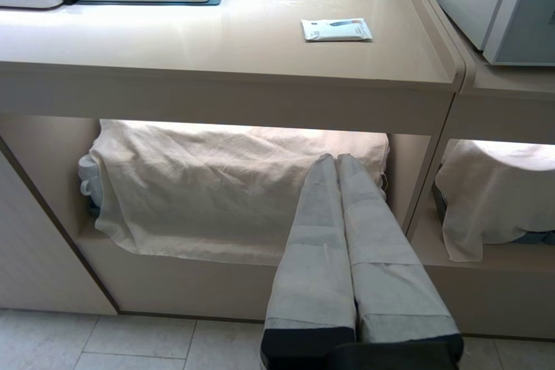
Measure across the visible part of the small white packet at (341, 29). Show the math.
Physical size ~ 12.0 cm
Endpoints: (303, 31), (368, 29)
Size in the image = sqrt((368 - 303)**2 + (31 - 29)**2) = 65 px
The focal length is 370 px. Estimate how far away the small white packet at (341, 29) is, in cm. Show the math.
Distance from the camera = focal length * physical size / size in the image = 370 * 12.0 / 65 = 68.3 cm
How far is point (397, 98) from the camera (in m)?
0.581
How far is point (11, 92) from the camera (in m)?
0.622
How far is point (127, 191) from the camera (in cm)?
91.2
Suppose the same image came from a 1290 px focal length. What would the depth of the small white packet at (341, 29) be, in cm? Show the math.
Distance from the camera = focal length * physical size / size in the image = 1290 * 12.0 / 65 = 238.2 cm
